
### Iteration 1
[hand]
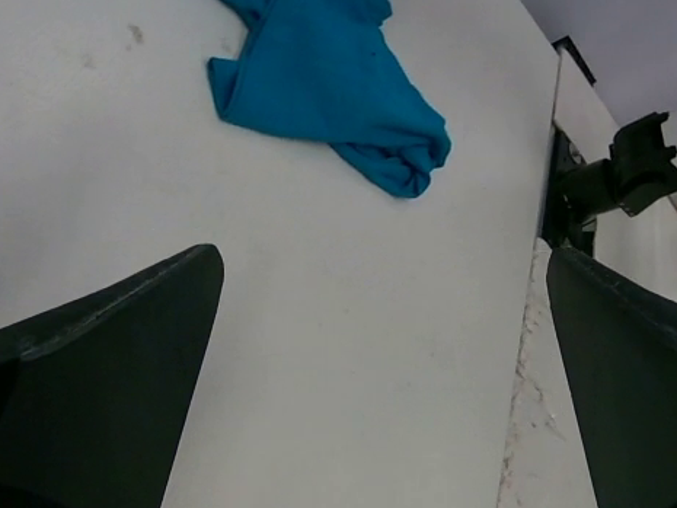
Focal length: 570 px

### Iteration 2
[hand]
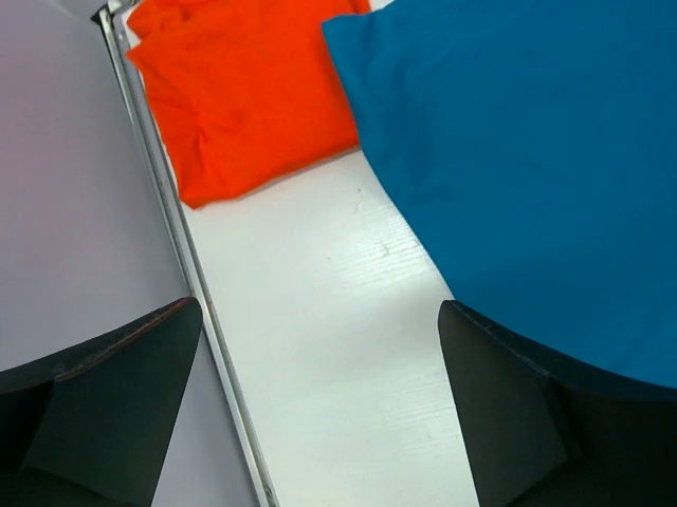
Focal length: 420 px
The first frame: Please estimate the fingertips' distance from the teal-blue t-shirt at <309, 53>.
269 millimetres

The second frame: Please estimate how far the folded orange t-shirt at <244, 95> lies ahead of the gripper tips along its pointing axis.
308 millimetres

